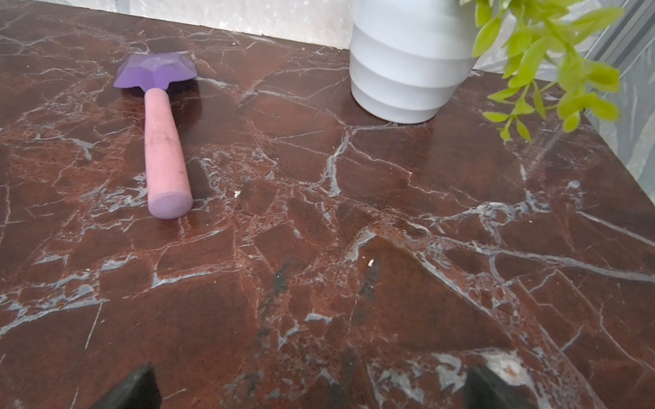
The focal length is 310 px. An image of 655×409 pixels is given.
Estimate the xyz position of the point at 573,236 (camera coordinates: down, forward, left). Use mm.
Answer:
(22, 243, -180)

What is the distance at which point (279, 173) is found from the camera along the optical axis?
23.7cm

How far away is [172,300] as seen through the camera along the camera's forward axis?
16.7 cm

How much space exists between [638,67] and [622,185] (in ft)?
0.582

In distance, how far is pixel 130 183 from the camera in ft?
0.688

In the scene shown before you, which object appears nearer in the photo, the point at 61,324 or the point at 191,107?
the point at 61,324

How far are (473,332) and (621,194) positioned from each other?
20.8 centimetres

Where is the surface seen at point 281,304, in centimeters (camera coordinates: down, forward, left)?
(5.3, 17.6, 2.6)

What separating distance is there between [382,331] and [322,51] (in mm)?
306

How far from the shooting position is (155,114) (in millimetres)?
214

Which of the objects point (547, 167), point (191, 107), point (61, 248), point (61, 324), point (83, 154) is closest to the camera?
point (61, 324)

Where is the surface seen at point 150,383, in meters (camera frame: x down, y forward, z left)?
(0.048, 0.088, 0.052)

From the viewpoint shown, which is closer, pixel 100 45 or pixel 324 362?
pixel 324 362

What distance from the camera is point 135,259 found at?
0.177 metres

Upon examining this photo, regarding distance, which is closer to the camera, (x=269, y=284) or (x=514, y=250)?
(x=269, y=284)

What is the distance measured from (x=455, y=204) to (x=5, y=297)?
0.284 metres

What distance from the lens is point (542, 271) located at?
219mm

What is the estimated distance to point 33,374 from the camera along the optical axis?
5.38 inches

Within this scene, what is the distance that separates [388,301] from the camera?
188mm

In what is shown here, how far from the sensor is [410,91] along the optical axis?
265mm

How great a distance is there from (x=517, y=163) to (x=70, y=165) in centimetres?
35.9

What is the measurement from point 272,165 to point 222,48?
0.597 ft

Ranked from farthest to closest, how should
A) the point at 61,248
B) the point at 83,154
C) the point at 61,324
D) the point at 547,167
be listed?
the point at 547,167
the point at 83,154
the point at 61,248
the point at 61,324
